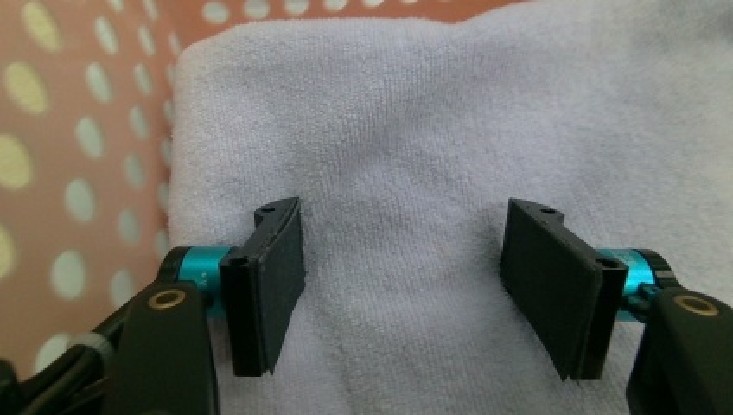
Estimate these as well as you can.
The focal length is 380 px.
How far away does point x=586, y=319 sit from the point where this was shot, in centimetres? 7 cm
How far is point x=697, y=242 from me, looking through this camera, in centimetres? 13 cm
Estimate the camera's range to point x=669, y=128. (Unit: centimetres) 15 cm
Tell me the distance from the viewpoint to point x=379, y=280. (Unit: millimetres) 119 mm
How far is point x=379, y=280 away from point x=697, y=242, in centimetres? 11 cm
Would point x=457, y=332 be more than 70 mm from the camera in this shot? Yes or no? Yes
